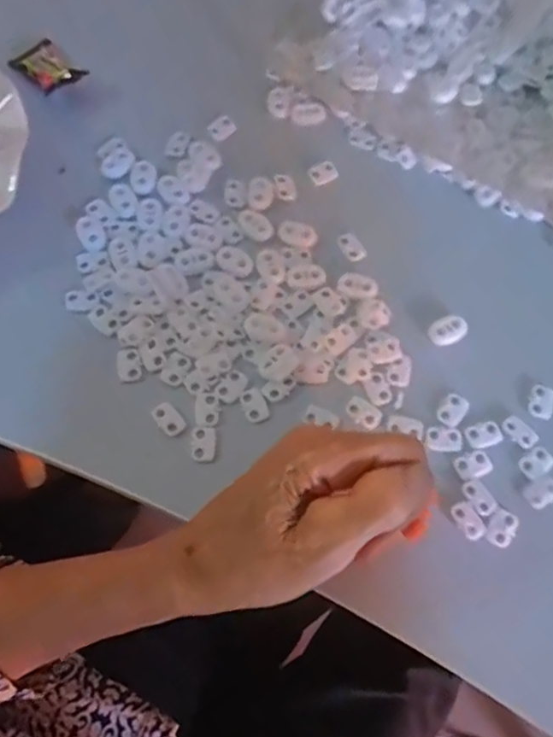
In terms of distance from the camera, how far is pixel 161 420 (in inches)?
12.07

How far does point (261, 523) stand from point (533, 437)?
0.545 feet

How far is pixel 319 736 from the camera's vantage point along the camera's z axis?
16.07 inches

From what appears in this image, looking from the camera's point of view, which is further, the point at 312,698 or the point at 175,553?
the point at 312,698

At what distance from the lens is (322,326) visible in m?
0.334

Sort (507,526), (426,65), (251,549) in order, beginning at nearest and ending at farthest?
1. (251,549)
2. (507,526)
3. (426,65)

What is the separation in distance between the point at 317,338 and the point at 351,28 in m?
0.218

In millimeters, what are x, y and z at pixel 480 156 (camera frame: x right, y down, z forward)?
(125, -129, 378)

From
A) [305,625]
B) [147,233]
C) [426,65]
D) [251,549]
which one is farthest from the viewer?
[305,625]

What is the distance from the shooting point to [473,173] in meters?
0.377

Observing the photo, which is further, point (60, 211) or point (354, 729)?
point (354, 729)

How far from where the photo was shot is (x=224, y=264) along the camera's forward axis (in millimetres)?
344

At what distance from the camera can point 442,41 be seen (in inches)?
15.69

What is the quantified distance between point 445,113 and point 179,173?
0.555 ft

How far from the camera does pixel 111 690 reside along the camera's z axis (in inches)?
14.82

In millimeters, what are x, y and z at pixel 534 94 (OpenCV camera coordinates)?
(166, -176, 401)

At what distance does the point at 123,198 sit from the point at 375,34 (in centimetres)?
20.1

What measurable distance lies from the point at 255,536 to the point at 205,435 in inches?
3.55

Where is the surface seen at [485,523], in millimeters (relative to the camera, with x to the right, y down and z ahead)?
(104, 77, 296)

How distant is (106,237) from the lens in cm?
34.6

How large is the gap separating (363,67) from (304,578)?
316 mm

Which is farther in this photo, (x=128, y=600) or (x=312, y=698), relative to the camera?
(x=312, y=698)

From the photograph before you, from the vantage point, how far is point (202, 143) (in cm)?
37.4
